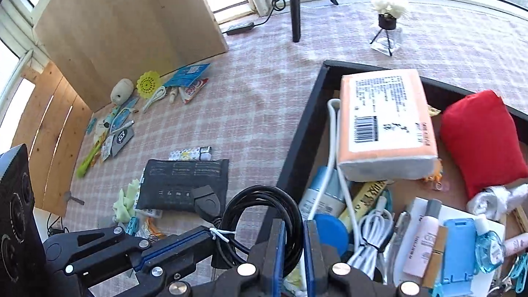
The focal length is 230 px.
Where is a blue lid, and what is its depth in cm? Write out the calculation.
Location: (332, 233)
Opposite edges: (314, 219), (348, 243)
Size in the image = √((348 − 314)² + (243 − 219)²) = 42 px
True size ≈ 3.9 cm
Distance = focal length × true size ÷ size in the image = 230 × 3.9 ÷ 42 = 21.4 cm
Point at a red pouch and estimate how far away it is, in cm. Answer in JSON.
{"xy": [477, 132], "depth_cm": 19.0}
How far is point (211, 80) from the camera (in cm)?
38.6
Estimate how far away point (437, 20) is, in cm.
32.6
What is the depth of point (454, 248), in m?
0.16
